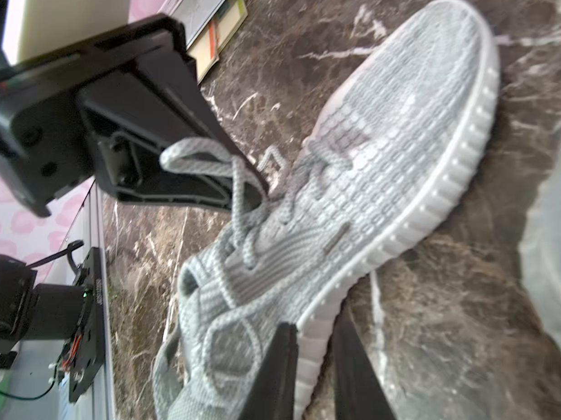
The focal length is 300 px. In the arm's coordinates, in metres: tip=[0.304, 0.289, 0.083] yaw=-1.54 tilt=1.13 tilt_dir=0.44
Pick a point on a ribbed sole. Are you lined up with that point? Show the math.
Ribbed sole: at (437, 198)
Going straight down, the gripper lands at: (410, 344)
Offset right in the image: about 0.032 m
Offset up in the image: about 0.053 m
Image right, in the arm's axes = (cos(yaw), sin(yaw)) = (cos(-1.54), sin(-1.54)) = (0.031, -1.000)
Image up, in the arm's axes = (-sin(yaw), cos(yaw)) = (1.000, 0.031)
Move = offset right * image right + offset up * image up = 0.032 * (0.031, -1.000) + 0.053 * (1.000, 0.031) = (0.054, -0.030) m
Goal = tip + move = (0.304, 0.289) + (0.054, -0.030) = (0.358, 0.259) m
Distance to move = sqrt(0.054^2 + (-0.030)^2) = 0.062 m
Lined up (within 0.02 m)? 0.062 >= 0.02, so no
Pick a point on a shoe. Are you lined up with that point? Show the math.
Shoe: at (374, 183)
Going straight down, the gripper lands at: (410, 344)
Offset right in the image: about 0.010 m (as if seen from straight overhead; perspective puts the point's pixel left of the landing spot)
Offset up in the image: about 0.061 m
Image right, in the arm's axes = (cos(yaw), sin(yaw)) = (cos(-1.54), sin(-1.54)) = (0.031, -1.000)
Image up, in the arm's axes = (-sin(yaw), cos(yaw)) = (1.000, 0.031)
Move = offset right * image right + offset up * image up = 0.010 * (0.031, -1.000) + 0.061 * (1.000, 0.031) = (0.061, -0.008) m
Goal = tip + move = (0.304, 0.289) + (0.061, -0.008) = (0.365, 0.281) m
Distance to move = sqrt(0.061^2 + (-0.008)^2) = 0.062 m
Lined up (within 0.02 m)? 0.062 >= 0.02, so no
